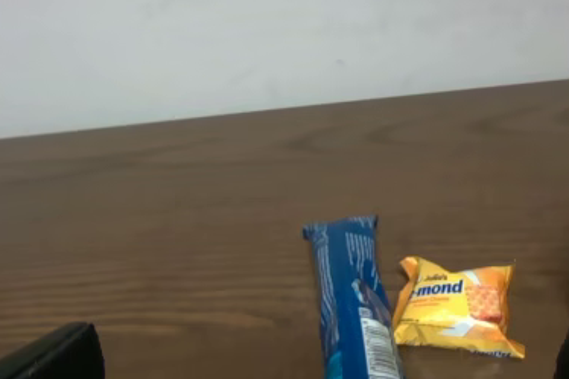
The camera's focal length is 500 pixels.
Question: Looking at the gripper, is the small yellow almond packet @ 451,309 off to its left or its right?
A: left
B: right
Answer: B

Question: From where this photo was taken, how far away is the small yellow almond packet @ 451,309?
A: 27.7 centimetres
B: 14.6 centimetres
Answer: A

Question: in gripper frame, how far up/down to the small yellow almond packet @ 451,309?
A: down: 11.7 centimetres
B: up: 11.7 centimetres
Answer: A

